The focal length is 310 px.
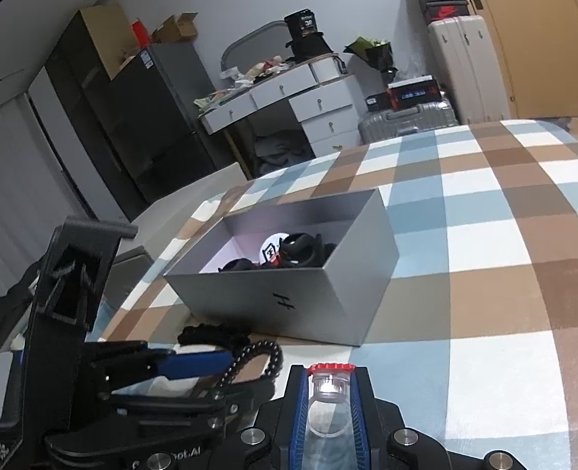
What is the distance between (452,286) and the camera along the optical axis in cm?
19.3

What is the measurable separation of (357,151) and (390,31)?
1679 millimetres

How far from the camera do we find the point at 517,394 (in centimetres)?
10.8

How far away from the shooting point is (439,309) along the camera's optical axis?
18.1 cm

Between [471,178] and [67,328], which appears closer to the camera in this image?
[67,328]

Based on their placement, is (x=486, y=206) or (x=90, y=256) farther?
(x=486, y=206)

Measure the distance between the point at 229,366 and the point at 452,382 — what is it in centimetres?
15.8

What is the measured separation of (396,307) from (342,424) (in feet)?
0.30

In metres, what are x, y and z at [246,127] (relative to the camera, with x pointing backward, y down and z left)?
(-2.339, -0.851, 0.345)

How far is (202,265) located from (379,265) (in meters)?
0.18

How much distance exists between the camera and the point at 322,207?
0.26 meters

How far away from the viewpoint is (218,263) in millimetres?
330

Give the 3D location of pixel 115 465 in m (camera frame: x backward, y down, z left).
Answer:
(-0.083, 0.083, 0.073)

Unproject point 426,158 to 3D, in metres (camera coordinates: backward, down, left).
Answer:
(-0.414, -0.119, -0.193)

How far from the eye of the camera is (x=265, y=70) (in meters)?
1.78

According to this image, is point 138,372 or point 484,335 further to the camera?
point 138,372

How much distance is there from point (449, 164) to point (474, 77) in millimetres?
1326

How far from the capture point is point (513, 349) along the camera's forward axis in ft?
0.43

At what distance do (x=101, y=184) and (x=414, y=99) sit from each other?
9.041 ft

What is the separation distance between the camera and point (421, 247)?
246 millimetres

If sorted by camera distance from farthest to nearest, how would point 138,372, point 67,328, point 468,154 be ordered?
point 468,154 > point 138,372 > point 67,328

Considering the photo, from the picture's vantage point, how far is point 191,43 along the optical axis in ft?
6.83

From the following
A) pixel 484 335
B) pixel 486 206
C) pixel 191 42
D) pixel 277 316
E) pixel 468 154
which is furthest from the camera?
pixel 191 42
